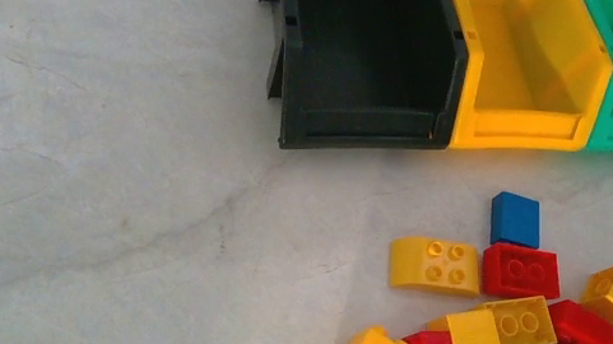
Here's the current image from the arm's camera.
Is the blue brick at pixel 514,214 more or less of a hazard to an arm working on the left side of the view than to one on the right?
less
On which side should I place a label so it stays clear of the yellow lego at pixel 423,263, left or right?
left
